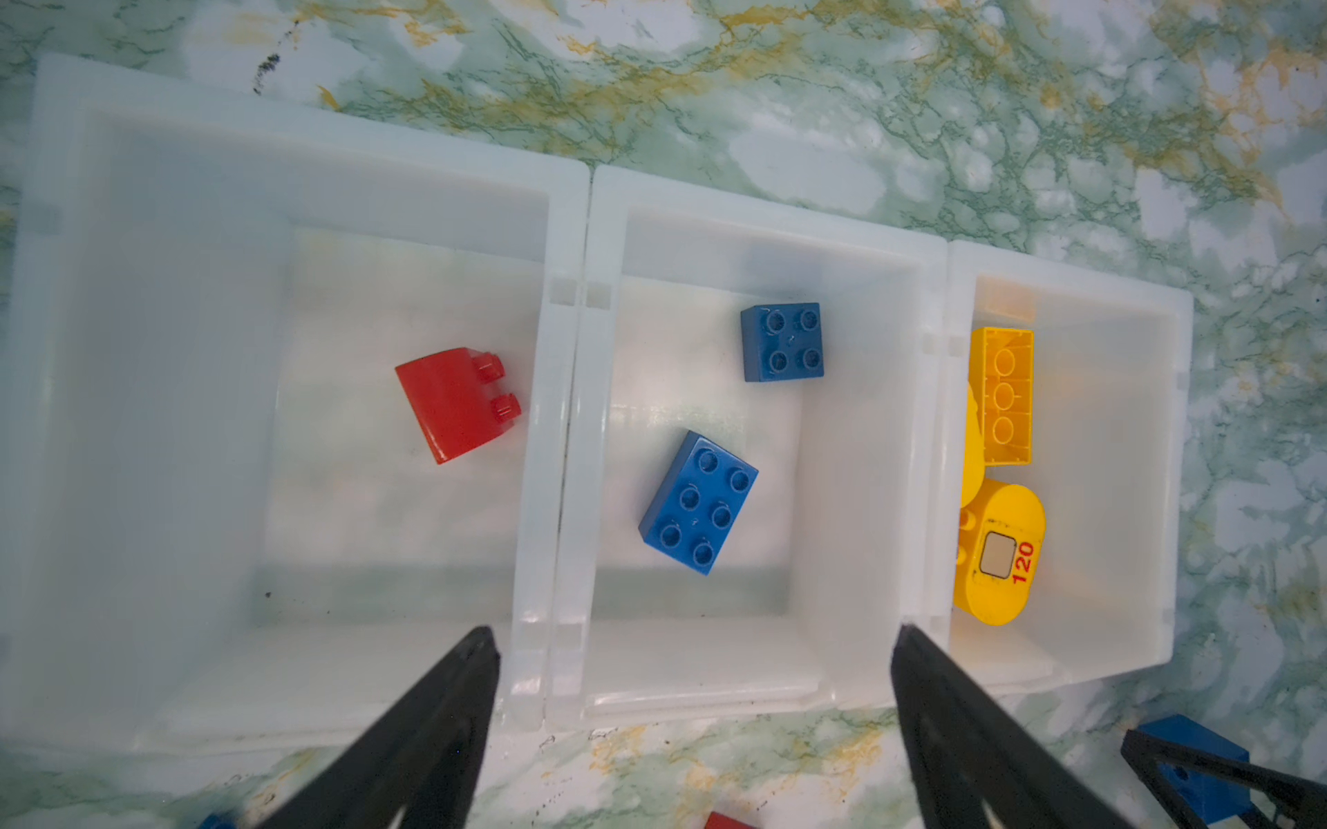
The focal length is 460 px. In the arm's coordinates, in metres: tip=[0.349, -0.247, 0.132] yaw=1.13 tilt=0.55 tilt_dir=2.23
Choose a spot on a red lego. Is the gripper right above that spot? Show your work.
Red lego: at (461, 402)
Spot straight below the gripper: (616, 513)
Offset right in the picture ≈ -0.057 m
Offset up in the picture ≈ 0.047 m
Picture right, in the arm's axes = (cos(yaw), sin(yaw)) = (cos(1.13), sin(1.13)) = (0.427, 0.904)
Picture up, in the arm's axes = (-sin(yaw), cos(yaw)) = (-0.904, 0.427)
Move = offset right · picture right + offset up · picture up = -0.057 · (0.427, 0.904) + 0.047 · (-0.904, 0.427) = (-0.067, -0.031) m
New position = tip + move = (0.349, -0.247) + (-0.067, -0.031) = (0.282, -0.278) m
Distance to move = √((-0.067)² + (-0.031)²) = 0.074 m
Lined up (within 0.02 m)? 0.074 ≥ 0.02, so no
